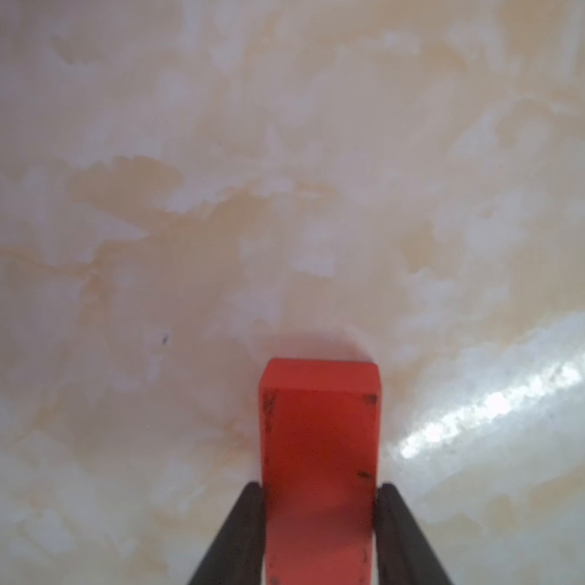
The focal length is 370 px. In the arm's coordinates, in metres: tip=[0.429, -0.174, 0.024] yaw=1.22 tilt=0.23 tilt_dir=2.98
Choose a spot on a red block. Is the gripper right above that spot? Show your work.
Red block: pixel (318, 466)
Spot straight below the gripper: (321, 500)
Offset right in the image ≈ -0.001 m
Offset up in the image ≈ 0.014 m
Image right, in the arm's axes = (cos(yaw), sin(yaw)) = (cos(1.22), sin(1.22)) = (0.344, 0.939)
Image up, in the arm's axes = (-sin(yaw), cos(yaw)) = (-0.939, 0.344)
Move = offset right · image right + offset up · image up = -0.001 · (0.344, 0.939) + 0.014 · (-0.939, 0.344) = (-0.013, 0.004) m
Target = tip + move = (0.429, -0.174) + (-0.013, 0.004) = (0.416, -0.170) m
Length of the move = √((-0.013)² + 0.004²) = 0.014 m
Lined up (within 0.02 m)? 0.014 < 0.02, so yes
